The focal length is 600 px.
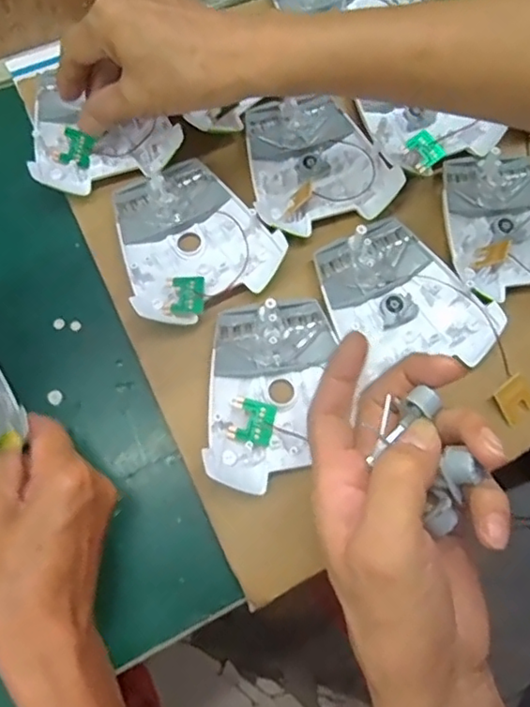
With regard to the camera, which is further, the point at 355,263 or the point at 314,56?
the point at 355,263

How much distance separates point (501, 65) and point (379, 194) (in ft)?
0.473

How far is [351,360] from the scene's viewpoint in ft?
1.036

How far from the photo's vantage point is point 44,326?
390 millimetres

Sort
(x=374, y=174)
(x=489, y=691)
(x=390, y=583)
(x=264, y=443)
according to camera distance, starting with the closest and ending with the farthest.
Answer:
(x=390, y=583) < (x=489, y=691) < (x=264, y=443) < (x=374, y=174)

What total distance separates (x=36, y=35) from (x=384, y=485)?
0.414 meters

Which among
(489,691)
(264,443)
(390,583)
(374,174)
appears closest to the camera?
(390,583)

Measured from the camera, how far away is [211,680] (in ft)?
3.259

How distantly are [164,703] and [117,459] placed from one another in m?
0.735

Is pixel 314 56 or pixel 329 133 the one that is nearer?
pixel 314 56

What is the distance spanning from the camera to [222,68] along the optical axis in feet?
0.969

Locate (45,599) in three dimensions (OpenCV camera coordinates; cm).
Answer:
(-9.8, 10.8, 28.3)

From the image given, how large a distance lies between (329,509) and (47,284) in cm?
24.2

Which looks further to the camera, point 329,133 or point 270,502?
point 329,133

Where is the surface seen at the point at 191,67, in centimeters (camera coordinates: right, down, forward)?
(-3.9, -15.2, 29.9)

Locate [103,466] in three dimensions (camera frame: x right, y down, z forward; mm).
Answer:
(-97, 66, 371)

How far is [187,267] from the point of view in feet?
1.289

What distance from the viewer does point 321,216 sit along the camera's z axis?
0.397m

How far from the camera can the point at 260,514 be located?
1.180 feet

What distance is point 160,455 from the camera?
1.229 feet

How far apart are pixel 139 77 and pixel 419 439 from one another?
23.9 centimetres

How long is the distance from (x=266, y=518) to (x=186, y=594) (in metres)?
0.060

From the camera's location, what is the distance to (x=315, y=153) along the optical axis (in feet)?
1.354
